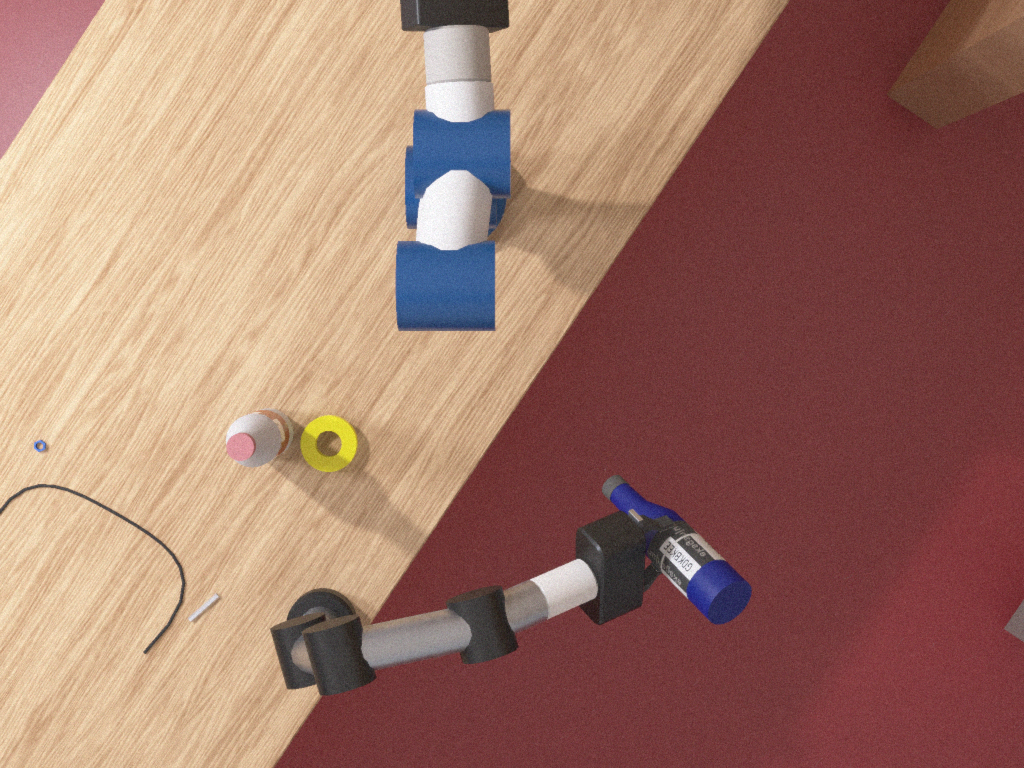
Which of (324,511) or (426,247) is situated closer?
(426,247)

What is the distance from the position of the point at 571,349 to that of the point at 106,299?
87.3cm

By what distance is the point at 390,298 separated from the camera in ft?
7.189

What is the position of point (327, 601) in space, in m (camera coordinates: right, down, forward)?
(-0.221, 0.260, 2.171)

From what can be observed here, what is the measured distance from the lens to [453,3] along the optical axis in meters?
1.830

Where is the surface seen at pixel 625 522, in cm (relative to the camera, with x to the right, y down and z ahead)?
(12.6, 15.4, 201.2)

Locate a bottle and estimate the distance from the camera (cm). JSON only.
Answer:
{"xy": [686, 558], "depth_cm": 201.7}

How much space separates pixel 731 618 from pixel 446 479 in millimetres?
399

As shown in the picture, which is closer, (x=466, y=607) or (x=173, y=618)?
(x=466, y=607)

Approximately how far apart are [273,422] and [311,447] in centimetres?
11.4

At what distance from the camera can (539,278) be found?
7.186 ft

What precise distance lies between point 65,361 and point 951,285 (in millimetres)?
1390

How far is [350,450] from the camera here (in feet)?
7.151

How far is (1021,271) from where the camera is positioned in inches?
111.57

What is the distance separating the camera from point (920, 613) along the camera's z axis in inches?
112.42

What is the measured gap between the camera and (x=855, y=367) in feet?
9.317

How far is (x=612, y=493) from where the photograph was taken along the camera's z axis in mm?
2132

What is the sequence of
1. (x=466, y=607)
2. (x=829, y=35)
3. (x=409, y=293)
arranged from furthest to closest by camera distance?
(x=829, y=35) > (x=466, y=607) > (x=409, y=293)
